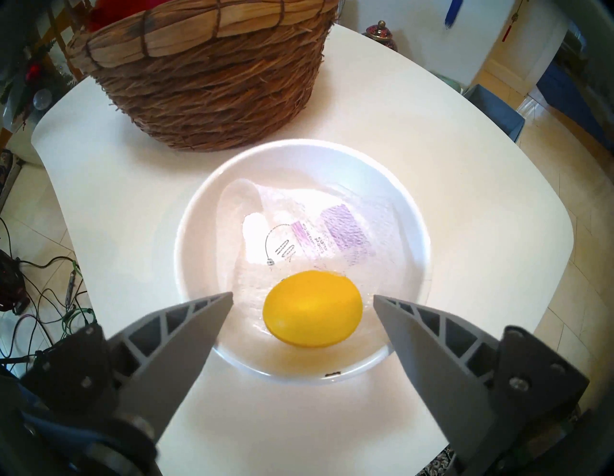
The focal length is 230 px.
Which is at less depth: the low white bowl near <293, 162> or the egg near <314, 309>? The egg.
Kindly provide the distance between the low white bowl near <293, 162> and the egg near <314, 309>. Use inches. 3.9 in.
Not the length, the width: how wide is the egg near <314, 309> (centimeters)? 4.8 cm.
